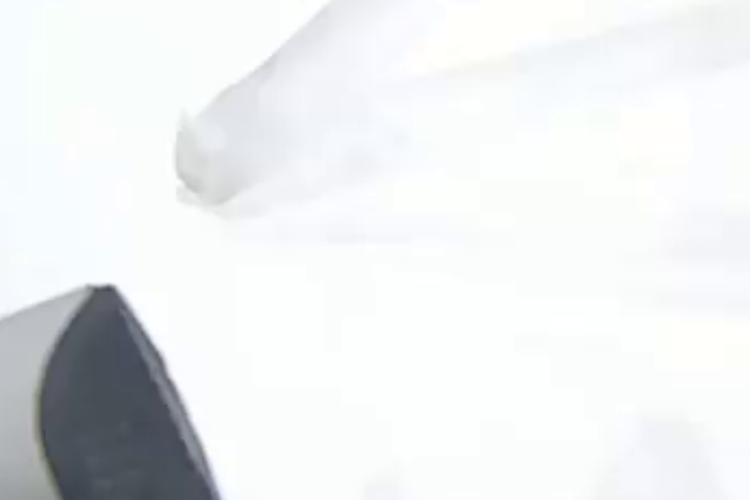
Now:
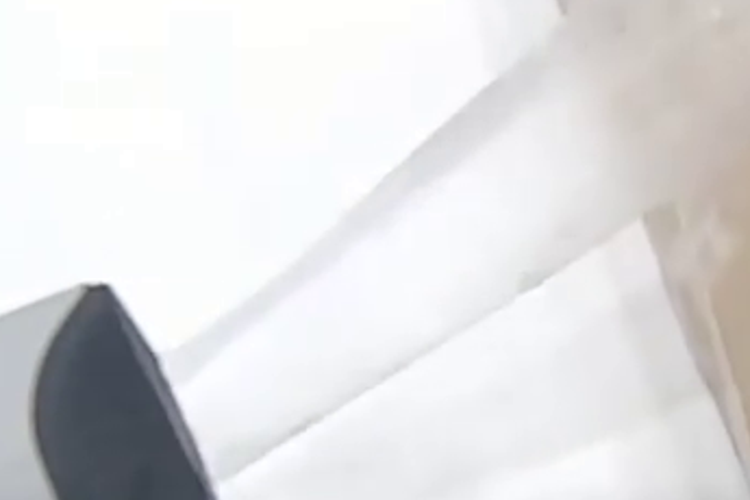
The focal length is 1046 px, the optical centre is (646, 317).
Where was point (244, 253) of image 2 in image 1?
out of view
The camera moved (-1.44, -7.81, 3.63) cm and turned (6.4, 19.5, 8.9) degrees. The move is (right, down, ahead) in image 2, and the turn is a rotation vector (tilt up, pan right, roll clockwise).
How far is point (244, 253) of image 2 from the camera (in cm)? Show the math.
Match in image 1: out of view, so can't triangulate
Depth ~ 26.0 cm
